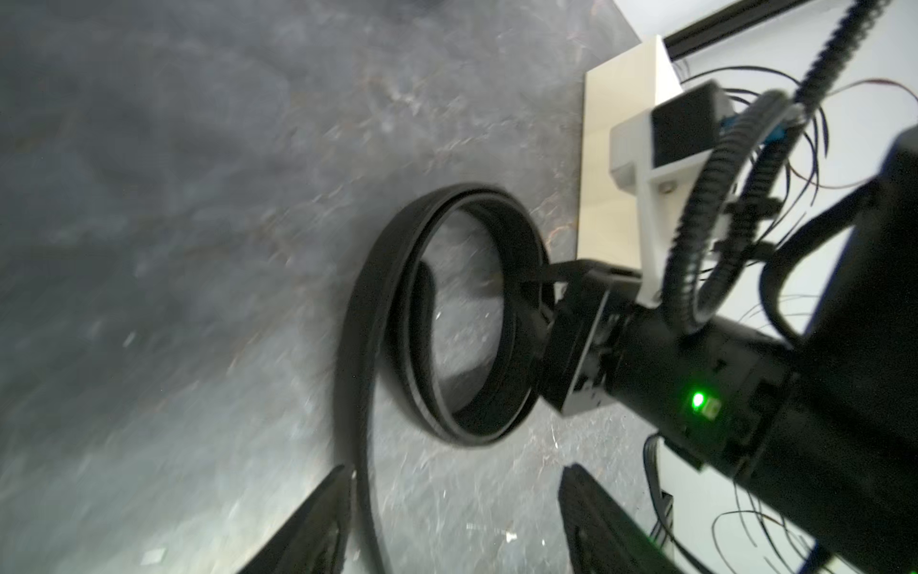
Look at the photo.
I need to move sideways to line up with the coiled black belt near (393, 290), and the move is 3 cm left.
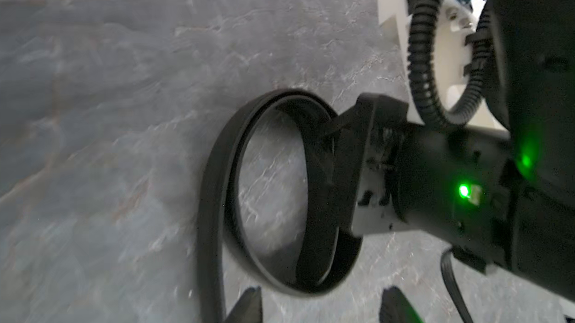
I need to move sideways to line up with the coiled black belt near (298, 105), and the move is 2 cm left.
